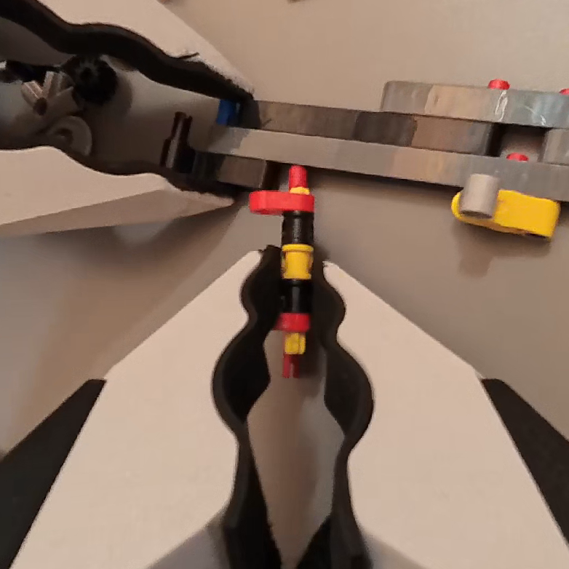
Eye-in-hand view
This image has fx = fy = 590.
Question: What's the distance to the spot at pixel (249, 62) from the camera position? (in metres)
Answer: 0.175

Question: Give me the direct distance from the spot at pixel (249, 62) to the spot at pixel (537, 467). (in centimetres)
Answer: 13.9

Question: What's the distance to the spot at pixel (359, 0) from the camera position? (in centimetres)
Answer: 16.3

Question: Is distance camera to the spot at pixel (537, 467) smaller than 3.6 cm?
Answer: no

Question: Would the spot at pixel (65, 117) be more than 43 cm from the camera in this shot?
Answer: no

